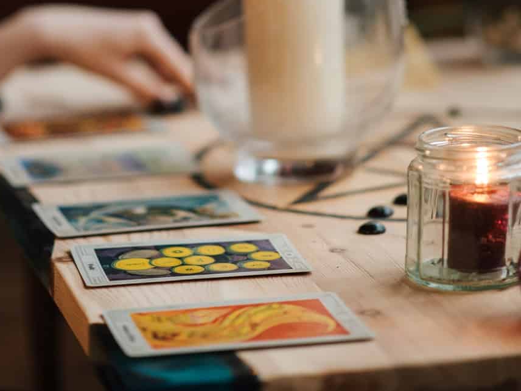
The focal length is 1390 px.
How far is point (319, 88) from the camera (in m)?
0.853
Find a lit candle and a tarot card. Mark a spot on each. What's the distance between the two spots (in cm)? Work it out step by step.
Lit candle: pixel (478, 223), depth ≈ 66.9 cm
Tarot card: pixel (234, 324), depth ≈ 64.2 cm
Difference in the image plane ≈ 12.7 cm
Depth difference = 66.9 - 64.2 = 2.7 cm
Straight-line distance = √(difference in the image plane² + depth difference²) = √(12.7² + 2.7²) = 13.0 cm
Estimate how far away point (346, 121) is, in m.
0.868
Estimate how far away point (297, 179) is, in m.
0.863
